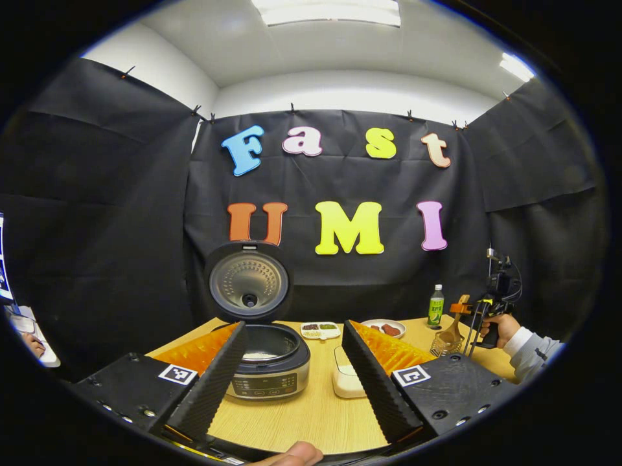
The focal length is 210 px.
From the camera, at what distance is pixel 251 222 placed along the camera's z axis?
1030 mm

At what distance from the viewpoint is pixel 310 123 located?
1085mm

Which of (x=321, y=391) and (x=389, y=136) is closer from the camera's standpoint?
(x=321, y=391)

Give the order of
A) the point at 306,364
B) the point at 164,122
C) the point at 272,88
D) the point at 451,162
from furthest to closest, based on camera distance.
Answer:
the point at 272,88
the point at 451,162
the point at 164,122
the point at 306,364

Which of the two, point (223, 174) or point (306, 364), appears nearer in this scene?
point (306, 364)

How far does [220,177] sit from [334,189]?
63.8 centimetres

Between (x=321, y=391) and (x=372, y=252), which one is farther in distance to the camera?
(x=372, y=252)

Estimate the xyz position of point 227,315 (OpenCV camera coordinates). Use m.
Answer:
(-0.213, 0.240, 0.459)

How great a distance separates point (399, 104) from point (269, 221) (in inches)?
53.31

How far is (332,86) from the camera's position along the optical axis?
1.406 m

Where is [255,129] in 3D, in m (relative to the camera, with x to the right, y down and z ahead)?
(-0.327, -0.714, 1.071)

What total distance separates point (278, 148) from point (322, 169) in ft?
0.935

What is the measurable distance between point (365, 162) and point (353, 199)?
0.258 meters

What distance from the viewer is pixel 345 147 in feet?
3.505

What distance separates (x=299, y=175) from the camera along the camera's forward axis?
3.488 feet

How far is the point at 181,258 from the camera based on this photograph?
929mm

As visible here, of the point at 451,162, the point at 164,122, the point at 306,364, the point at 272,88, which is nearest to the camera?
the point at 306,364

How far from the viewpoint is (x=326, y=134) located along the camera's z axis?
1.077 m

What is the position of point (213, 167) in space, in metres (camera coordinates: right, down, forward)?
(-0.556, -0.428, 1.041)

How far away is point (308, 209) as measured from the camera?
1049 mm

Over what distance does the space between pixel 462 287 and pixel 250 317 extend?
44.39 inches

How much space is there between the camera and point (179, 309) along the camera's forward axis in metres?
0.871

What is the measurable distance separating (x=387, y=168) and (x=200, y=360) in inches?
46.78
